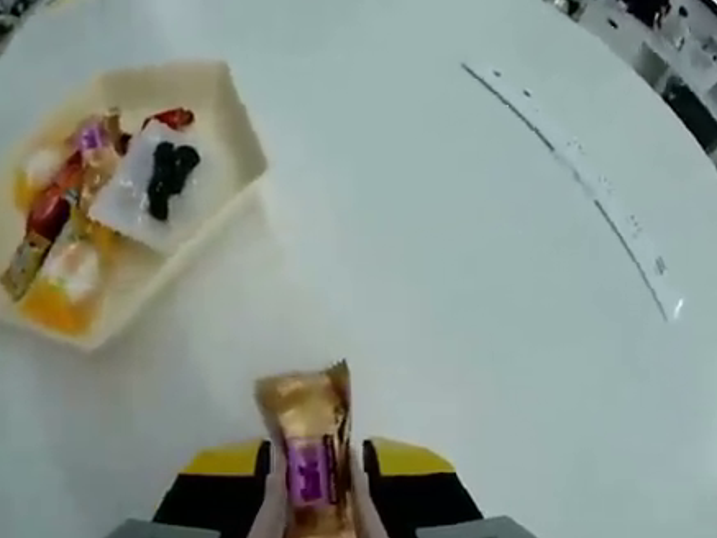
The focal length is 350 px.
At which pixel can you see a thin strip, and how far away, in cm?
(568, 166), 24.8 cm

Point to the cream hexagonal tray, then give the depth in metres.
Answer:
(237, 120), 0.183 metres

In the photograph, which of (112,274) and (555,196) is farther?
(555,196)

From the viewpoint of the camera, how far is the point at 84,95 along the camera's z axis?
184 mm

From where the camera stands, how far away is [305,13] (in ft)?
1.038

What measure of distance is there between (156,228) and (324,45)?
0.241 m

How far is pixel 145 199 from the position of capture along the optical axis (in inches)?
5.96

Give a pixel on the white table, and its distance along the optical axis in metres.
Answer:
[456,305], 0.174 metres

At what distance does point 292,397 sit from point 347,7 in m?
0.425

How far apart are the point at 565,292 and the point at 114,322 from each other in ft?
0.821

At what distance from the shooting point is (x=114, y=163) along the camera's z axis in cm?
14.7

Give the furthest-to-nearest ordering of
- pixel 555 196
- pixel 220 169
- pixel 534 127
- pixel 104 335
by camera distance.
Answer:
1. pixel 534 127
2. pixel 555 196
3. pixel 220 169
4. pixel 104 335

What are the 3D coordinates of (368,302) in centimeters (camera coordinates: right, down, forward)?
(0.5, 1.6, 16.8)

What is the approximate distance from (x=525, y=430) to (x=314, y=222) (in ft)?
0.515

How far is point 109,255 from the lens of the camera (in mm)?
147

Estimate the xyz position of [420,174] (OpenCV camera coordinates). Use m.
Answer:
(0.040, -0.059, 0.212)

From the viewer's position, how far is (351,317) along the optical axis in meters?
0.164

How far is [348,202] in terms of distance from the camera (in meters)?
0.194

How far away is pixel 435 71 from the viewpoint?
0.917 ft

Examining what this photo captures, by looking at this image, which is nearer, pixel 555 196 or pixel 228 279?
pixel 228 279

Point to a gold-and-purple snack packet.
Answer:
(307, 453)
